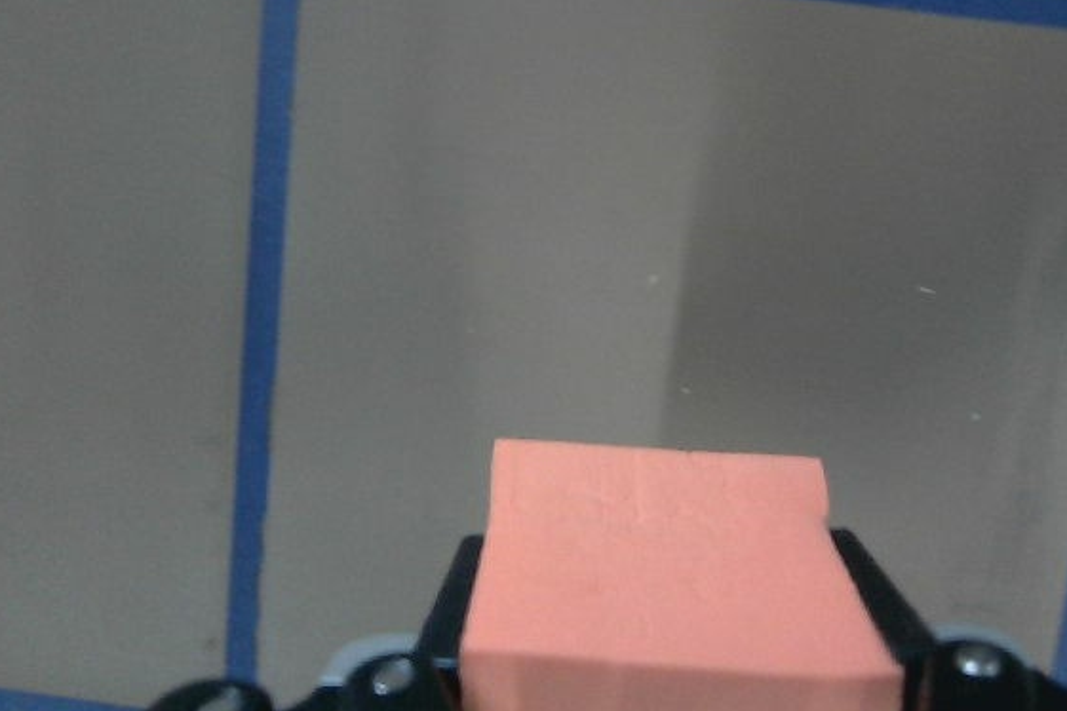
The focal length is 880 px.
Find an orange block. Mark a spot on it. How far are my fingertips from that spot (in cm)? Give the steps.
Where the fingertips would meet: at (654, 575), depth ≈ 16.0 cm
Orange block: at (655, 580), depth ≈ 13.1 cm
Forward = object depth − fingertip depth = 13.1 − 16.0 = -2.9 cm
Right of the fingertips ≈ -0.2 cm
Down from the fingertips ≈ -1.0 cm
Total distance = √(forward² + right² + down²) = √((-2.9)² + (-0.2)² + (-1.0)²) = 3.1 cm
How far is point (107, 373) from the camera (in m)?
0.251
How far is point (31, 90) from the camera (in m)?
0.239
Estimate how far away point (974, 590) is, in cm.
25.8
